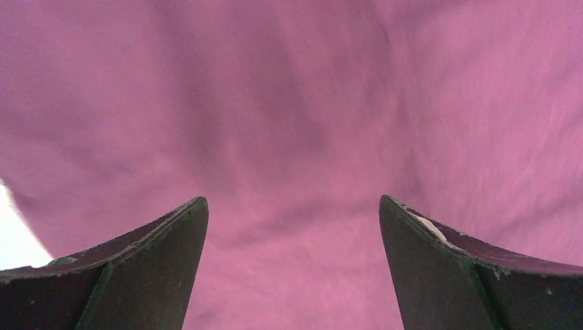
fingertip approach distance the purple cloth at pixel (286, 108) (cm) ... 6.2
left/right shift for the purple cloth (cm; use signs: + is right) ... -0.4
